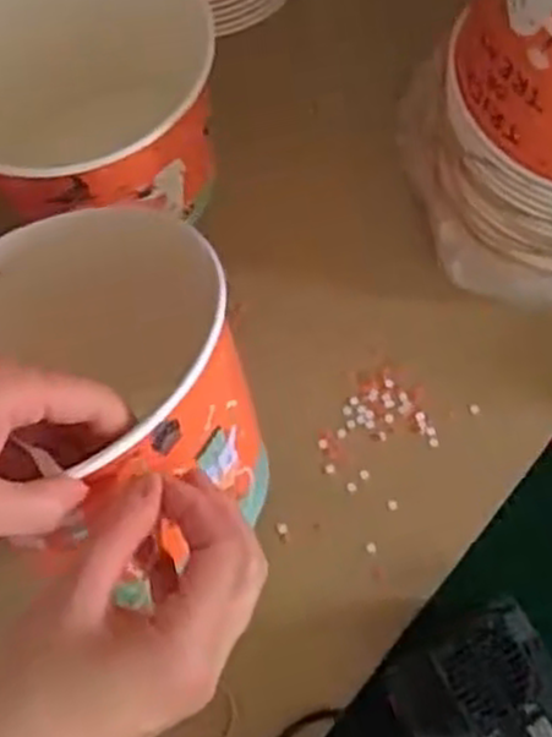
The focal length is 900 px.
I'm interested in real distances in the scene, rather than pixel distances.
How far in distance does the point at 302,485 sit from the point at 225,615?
19.4 centimetres

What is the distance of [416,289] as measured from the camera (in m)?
0.56

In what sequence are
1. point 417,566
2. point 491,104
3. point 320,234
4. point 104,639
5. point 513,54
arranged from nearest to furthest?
point 104,639, point 513,54, point 491,104, point 417,566, point 320,234

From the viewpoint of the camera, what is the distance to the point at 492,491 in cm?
51.8

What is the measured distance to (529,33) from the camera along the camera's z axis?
0.38 metres

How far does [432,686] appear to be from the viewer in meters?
0.46

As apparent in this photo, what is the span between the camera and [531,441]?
523mm

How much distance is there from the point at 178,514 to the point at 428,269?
268 mm

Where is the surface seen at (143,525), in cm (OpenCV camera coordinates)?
(-4.8, 5.6, 34.5)

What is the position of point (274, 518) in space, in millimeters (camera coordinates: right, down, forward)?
(0, 82, 523)

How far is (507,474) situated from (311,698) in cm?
15.9

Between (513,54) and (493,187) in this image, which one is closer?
(513,54)

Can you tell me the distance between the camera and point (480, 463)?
1.712 ft

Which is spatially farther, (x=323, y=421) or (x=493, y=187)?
(x=323, y=421)

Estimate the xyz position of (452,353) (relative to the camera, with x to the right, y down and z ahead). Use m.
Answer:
(0.106, -0.010, 0.540)

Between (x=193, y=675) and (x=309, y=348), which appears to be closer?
(x=193, y=675)

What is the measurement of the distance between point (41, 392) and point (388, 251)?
0.29 metres

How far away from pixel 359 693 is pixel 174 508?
0.637 feet

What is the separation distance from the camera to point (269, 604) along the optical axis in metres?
0.51

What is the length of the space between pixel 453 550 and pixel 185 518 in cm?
21.0

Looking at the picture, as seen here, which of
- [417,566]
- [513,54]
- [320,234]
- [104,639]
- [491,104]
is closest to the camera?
[104,639]

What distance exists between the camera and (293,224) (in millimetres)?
593

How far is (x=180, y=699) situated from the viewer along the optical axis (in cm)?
32.5
